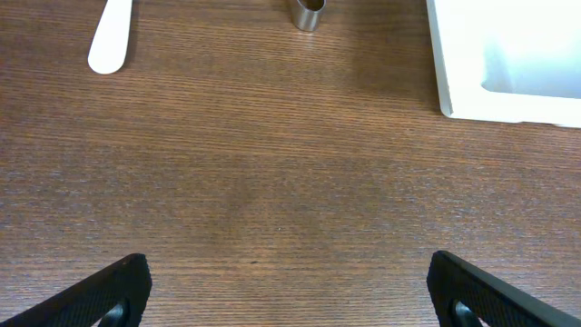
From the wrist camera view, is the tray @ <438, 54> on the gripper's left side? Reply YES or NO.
NO
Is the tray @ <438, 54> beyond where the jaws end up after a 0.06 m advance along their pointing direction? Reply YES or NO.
YES
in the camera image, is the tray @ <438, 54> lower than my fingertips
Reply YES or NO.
NO
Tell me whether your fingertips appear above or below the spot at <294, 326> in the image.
above
